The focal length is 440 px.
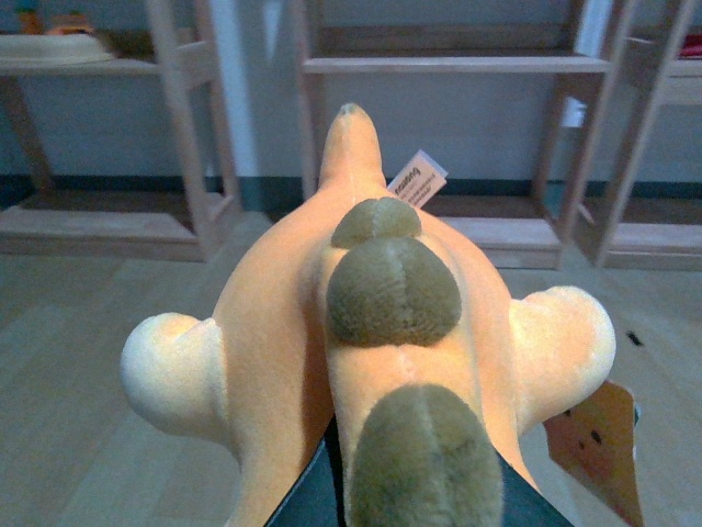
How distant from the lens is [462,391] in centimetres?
7.2

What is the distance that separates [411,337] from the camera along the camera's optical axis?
0.233 ft

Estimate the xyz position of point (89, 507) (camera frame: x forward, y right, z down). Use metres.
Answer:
(0.620, -0.375, 0.344)

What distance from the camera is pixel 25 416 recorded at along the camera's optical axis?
747mm

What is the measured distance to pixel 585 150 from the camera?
96.4cm

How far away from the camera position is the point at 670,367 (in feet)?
2.699

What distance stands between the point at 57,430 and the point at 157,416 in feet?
2.473

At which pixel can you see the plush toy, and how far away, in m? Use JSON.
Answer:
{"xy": [373, 328], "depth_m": 0.071}

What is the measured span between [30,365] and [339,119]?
924mm

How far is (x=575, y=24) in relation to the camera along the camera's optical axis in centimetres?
101.4

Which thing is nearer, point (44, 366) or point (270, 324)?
point (270, 324)

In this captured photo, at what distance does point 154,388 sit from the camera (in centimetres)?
13.6

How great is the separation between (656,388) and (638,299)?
0.829 feet

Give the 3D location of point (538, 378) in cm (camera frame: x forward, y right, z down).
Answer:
(14.6, 6.3, 3.7)

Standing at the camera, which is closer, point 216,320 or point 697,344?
point 216,320

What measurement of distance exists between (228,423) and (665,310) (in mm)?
1088

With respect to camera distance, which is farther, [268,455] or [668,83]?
[668,83]

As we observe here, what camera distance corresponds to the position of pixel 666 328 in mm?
900
